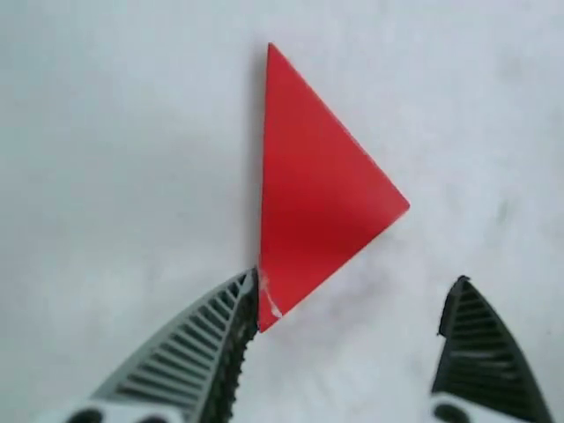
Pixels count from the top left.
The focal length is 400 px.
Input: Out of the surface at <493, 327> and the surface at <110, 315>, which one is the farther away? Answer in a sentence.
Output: I'd go with the surface at <110, 315>.
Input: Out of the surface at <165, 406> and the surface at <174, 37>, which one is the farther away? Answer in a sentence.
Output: I'd go with the surface at <174, 37>.
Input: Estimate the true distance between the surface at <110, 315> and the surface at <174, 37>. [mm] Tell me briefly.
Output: Close to 98 millimeters.
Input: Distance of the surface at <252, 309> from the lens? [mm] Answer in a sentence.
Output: It's roughly 115 millimeters from the lens.
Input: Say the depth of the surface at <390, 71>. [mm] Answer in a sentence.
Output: The camera is 124 millimeters from the surface at <390, 71>.
